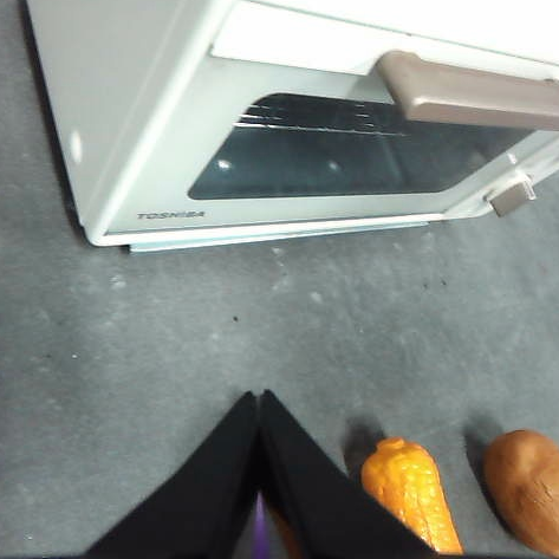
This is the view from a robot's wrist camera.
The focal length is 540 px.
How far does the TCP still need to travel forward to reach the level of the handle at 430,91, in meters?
About 0.124 m.
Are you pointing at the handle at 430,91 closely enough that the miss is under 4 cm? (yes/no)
No.
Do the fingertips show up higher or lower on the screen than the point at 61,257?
The fingertips are lower in the image.
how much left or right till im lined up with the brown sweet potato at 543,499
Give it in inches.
7.4 in to the right to line up with the brown sweet potato at 543,499.
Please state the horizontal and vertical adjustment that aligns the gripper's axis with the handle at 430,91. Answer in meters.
The alignment correction needed for the handle at 430,91 in the end effector's frame is 0.068 m to the right and 0.065 m up.
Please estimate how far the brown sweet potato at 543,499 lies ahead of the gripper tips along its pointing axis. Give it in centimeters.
17.9 cm forward.
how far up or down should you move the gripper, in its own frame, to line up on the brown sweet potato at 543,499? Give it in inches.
The up/down move of the end effector in its own frame that lines it up with the brown sweet potato at 543,499 is 7.6 in down.
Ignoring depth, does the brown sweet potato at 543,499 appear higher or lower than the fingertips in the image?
The brown sweet potato at 543,499 is lower in the image.
